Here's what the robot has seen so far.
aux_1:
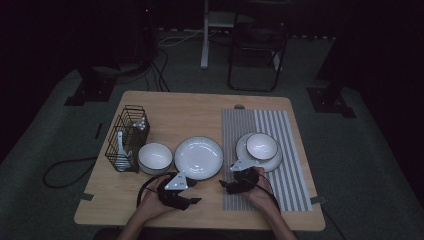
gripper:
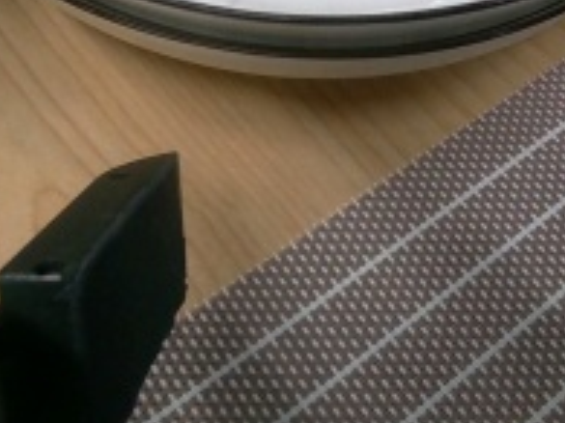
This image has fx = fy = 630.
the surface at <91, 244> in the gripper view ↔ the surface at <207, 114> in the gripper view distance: 75 millimetres
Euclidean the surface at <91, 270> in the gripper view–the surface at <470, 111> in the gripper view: 95 millimetres
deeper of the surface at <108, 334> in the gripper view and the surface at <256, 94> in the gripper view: The surface at <256, 94> in the gripper view
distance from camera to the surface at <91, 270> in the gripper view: 63 millimetres
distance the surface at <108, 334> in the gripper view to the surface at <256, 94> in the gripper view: 79 millimetres
